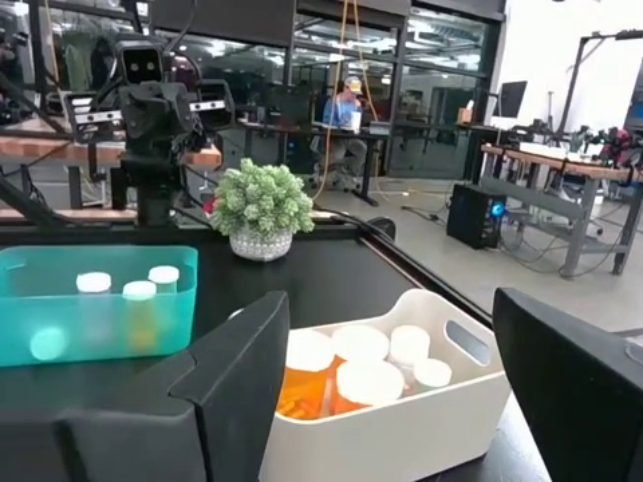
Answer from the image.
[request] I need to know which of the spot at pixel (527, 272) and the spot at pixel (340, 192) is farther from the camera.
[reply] The spot at pixel (340, 192)
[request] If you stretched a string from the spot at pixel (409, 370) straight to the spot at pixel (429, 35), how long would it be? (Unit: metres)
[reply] 5.6 m
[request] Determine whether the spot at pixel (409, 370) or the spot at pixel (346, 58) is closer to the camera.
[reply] The spot at pixel (409, 370)
